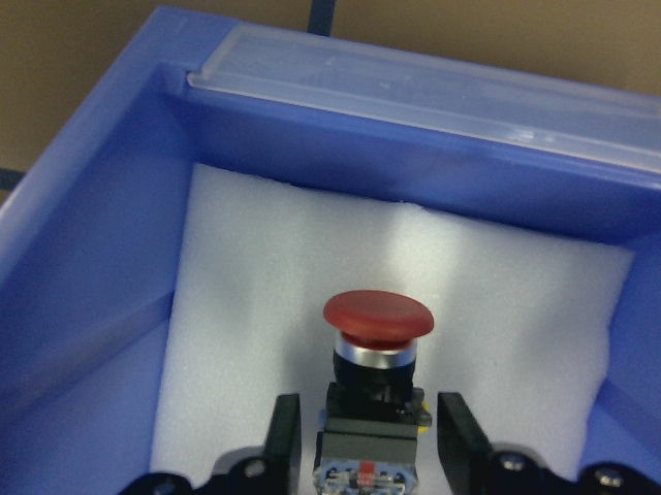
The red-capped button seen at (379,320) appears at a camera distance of 15.9 centimeters.
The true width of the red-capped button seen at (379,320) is 3.8 centimeters.
